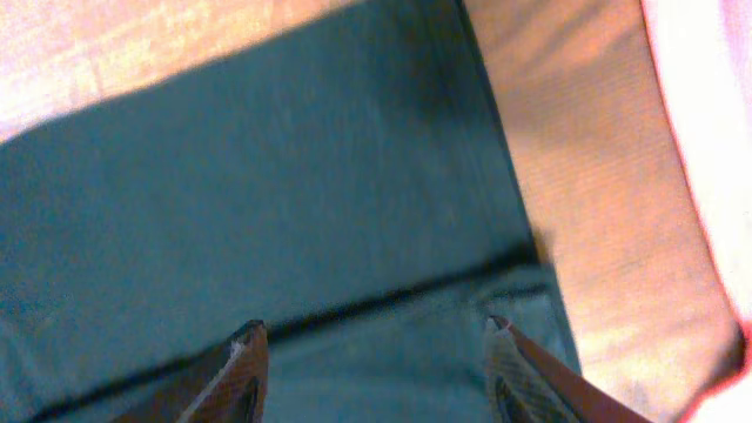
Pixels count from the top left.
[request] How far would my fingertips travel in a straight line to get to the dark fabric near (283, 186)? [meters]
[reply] 0.165
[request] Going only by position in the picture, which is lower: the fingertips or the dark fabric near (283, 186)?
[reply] the fingertips
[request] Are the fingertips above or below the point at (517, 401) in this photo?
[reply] above
